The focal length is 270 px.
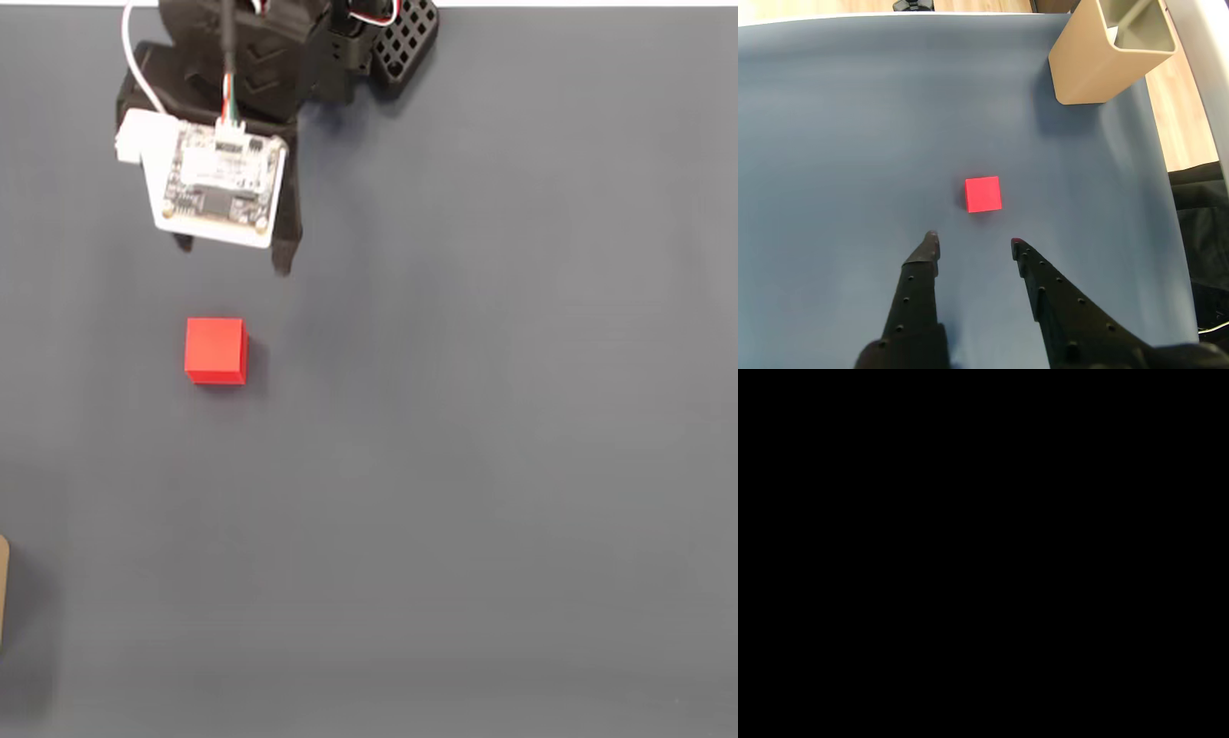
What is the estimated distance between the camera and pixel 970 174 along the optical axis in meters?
0.29

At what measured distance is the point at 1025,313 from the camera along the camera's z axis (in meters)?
0.28
